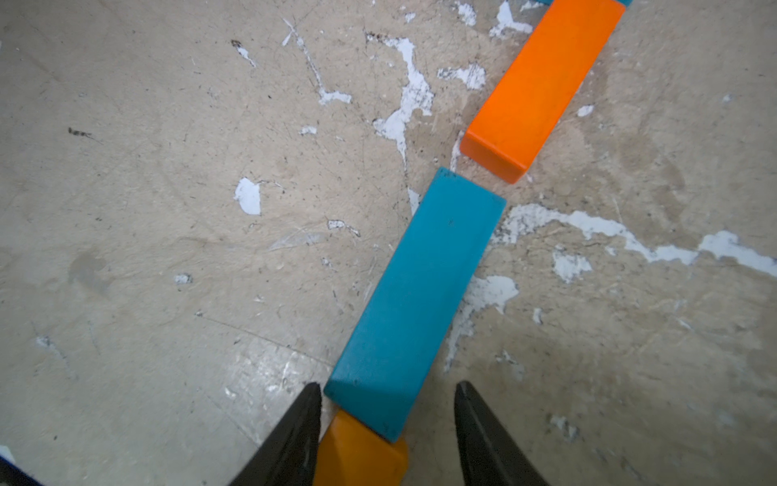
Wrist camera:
In the gripper's own frame, what's the up/down move from the current aim to the blue block at x=381, y=368 in meters?
Up by 0.009 metres.

In the gripper's own frame, what's the up/down move from the current aim to the orange block at x=514, y=124?
[A] down by 0.079 metres [B] up by 0.079 metres
B

Tell me if the orange block at x=514, y=124 is further right than the fingers.
[A] No [B] Yes
B

How far ahead of your fingertips is the orange block at x=514, y=124, counting only the way the gripper faces?
[A] 0.037 metres [B] 0.057 metres [C] 0.088 metres
B

